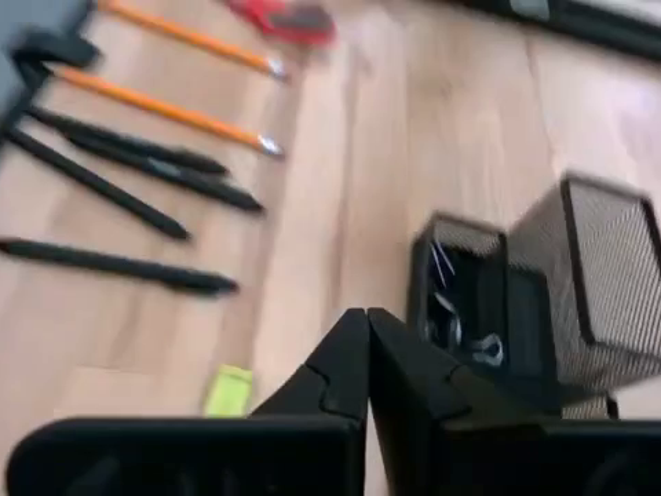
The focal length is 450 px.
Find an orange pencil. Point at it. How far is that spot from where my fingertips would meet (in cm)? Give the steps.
Where the fingertips would meet: pixel (364, 326), depth ≈ 10.9 cm
Orange pencil: pixel (75, 76), depth ≈ 32.6 cm
Forward = object depth - fingertip depth = 32.6 - 10.9 = 21.7 cm
Right of the fingertips ≈ -19.1 cm
Down from the fingertips ≈ -14.6 cm
Straight-line distance = √(forward² + right² + down²) = √(21.7² + (-19.1)² + (-14.6)²) = 32.4 cm
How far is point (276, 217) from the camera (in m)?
0.308
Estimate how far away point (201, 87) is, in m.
0.353
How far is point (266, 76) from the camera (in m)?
0.376
